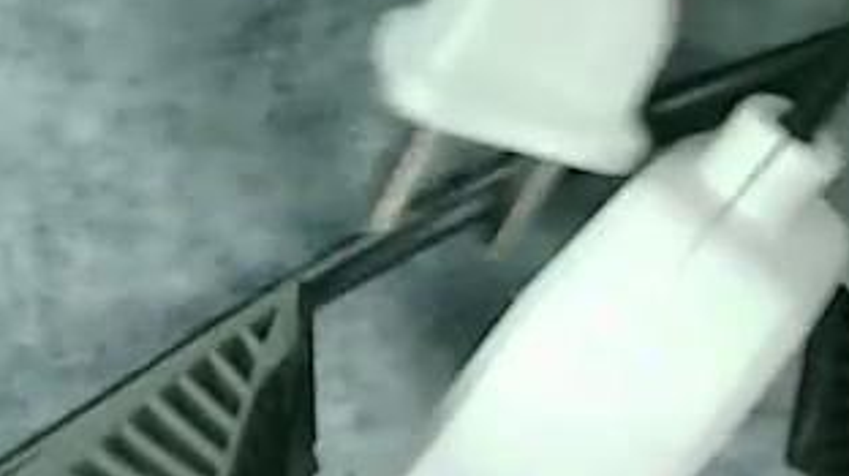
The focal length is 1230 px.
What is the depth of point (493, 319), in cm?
13.8
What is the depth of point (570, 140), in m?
0.115
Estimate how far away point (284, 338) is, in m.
0.113
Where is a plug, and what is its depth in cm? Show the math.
Pixel: (608, 387)
Opposite edges: (534, 284), (715, 453)
Apparent size = √((715 - 534)² + (453 - 284)²) = 248 px
Physical size ≈ 2.3 cm
Depth = focal length × physical size / apparent size = 1230 × 2.3 / 248 = 11.4 cm
